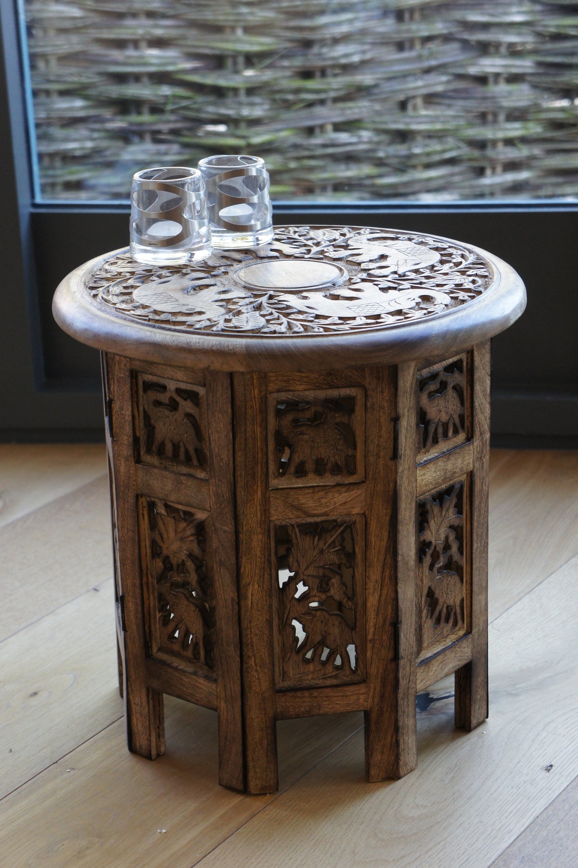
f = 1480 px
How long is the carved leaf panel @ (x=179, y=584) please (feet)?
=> 0.5
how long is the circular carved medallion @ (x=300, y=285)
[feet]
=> 1.2
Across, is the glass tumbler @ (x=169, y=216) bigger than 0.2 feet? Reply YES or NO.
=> YES
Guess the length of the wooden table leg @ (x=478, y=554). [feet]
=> 1.2
